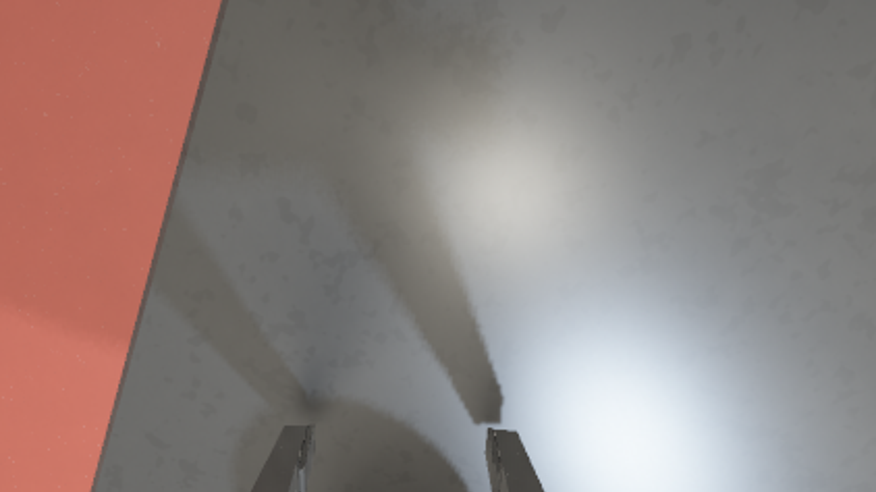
In the gripper's camera frame: up or down to point at pixel (426, 356)?
a: up
b: down
a
In the gripper's camera frame: up or down to point at pixel (401, 44)?
a: up
b: down
a
